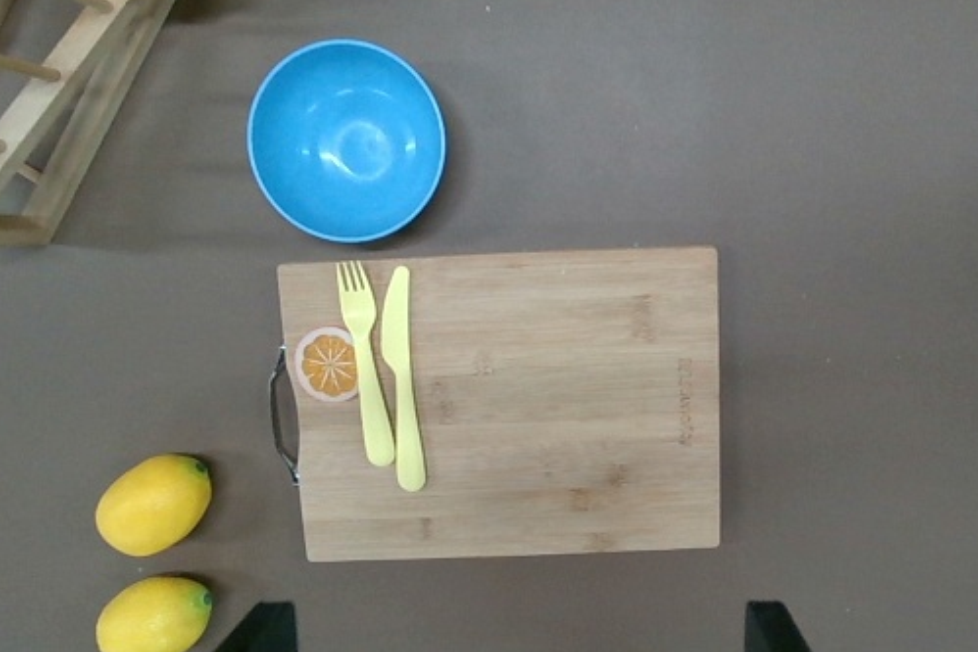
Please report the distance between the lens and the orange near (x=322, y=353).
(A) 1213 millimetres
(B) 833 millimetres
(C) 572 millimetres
C

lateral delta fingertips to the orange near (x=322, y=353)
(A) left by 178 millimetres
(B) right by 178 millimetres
A

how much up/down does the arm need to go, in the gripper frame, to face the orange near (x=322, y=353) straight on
up by 10 millimetres

